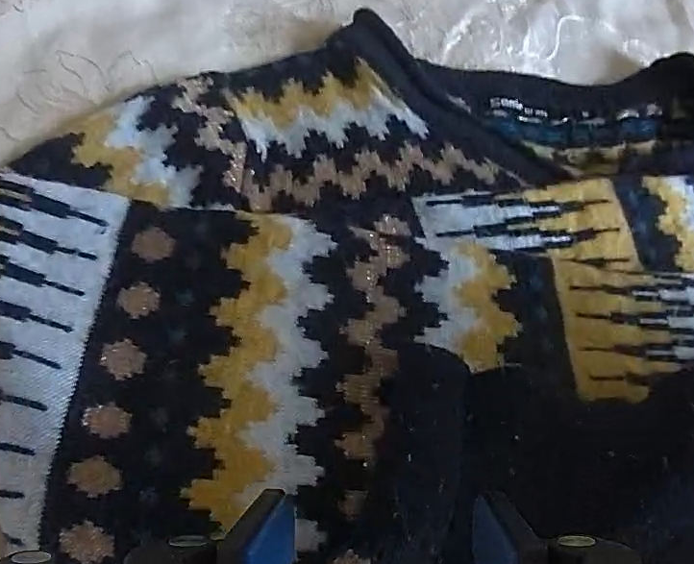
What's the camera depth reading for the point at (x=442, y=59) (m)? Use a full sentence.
In camera coordinates, the point at (x=442, y=59) has a depth of 0.305 metres.
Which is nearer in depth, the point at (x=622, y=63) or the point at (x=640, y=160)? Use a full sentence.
Weighing the point at (x=622, y=63) against the point at (x=640, y=160) for camera distance, the nearer is the point at (x=640, y=160).
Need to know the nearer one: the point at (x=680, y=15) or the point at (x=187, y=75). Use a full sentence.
Between the point at (x=187, y=75) and the point at (x=680, y=15), the nearer to the camera turns out to be the point at (x=187, y=75).
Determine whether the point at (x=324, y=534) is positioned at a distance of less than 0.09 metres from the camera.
No.
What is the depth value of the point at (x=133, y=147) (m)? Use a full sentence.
From the viewpoint of this photo, the point at (x=133, y=147) is 0.235 metres away.
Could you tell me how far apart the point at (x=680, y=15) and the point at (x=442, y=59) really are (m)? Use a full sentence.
distance from the point at (x=680, y=15) to the point at (x=442, y=59) is roughly 0.191 metres
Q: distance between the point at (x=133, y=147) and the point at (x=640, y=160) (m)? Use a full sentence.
In the real scene, the point at (x=133, y=147) and the point at (x=640, y=160) are separated by 0.207 metres, point to point.
